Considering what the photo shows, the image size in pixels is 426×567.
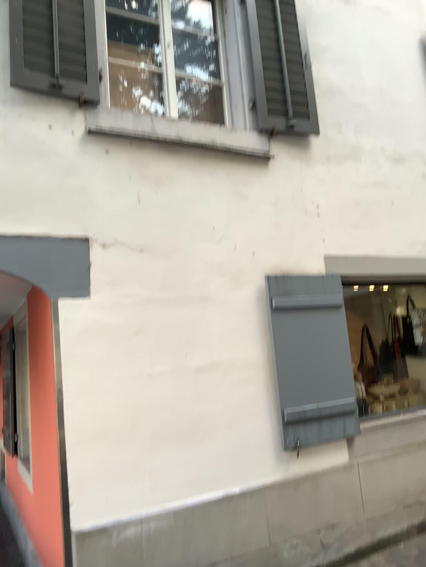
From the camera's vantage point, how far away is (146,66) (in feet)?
12.0

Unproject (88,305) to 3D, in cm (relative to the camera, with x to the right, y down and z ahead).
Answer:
(-75, 14, 286)

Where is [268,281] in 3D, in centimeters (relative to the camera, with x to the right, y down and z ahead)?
(39, 0, 340)

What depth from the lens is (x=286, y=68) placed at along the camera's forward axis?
12.6 feet

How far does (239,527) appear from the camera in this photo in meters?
2.99

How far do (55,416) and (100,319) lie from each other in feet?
2.04

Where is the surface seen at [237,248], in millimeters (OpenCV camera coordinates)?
(169, -243, 3395)

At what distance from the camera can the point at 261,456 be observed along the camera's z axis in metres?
3.18

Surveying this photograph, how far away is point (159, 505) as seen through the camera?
9.16ft

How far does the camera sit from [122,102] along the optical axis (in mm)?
3549

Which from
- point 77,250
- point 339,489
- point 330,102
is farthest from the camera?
point 330,102

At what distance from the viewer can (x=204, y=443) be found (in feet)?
9.89

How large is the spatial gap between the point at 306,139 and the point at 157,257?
1.69 meters

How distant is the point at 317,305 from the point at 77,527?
7.01 ft

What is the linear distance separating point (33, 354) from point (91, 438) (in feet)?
2.08

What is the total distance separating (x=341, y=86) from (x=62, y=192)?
2.73 meters

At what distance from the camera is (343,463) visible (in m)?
3.46

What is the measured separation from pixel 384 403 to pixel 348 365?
1.22 meters

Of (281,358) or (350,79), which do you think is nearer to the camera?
(281,358)

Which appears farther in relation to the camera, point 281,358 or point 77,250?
point 281,358

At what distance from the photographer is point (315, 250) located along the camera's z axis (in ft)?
12.2

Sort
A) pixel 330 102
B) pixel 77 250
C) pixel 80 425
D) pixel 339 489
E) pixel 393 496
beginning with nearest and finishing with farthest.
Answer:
pixel 80 425, pixel 77 250, pixel 339 489, pixel 393 496, pixel 330 102

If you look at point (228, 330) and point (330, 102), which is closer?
point (228, 330)
